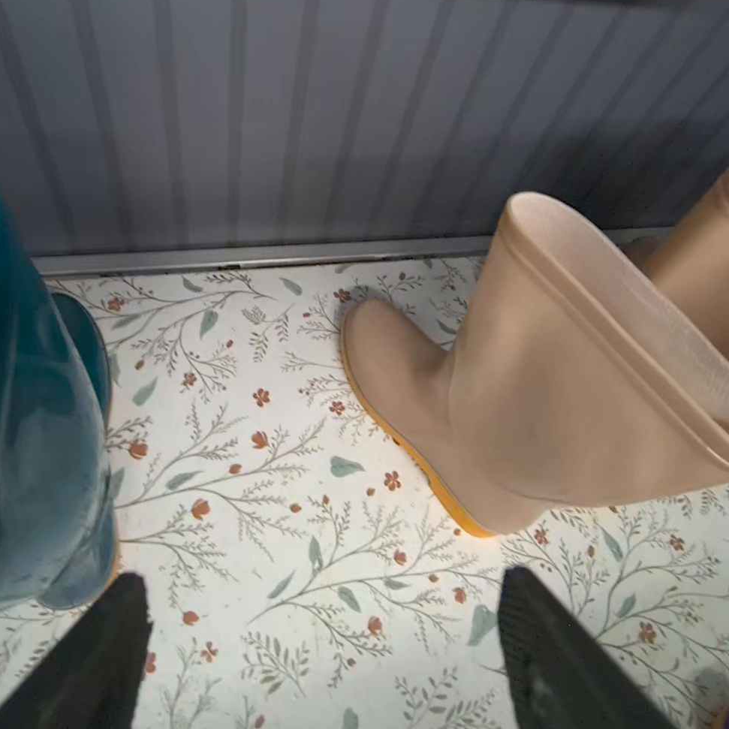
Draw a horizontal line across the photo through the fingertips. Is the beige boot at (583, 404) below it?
No.

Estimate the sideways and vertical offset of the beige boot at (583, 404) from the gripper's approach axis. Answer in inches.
5.8 in to the right; 3.4 in down.

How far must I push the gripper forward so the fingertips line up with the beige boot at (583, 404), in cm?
About 16.8 cm.

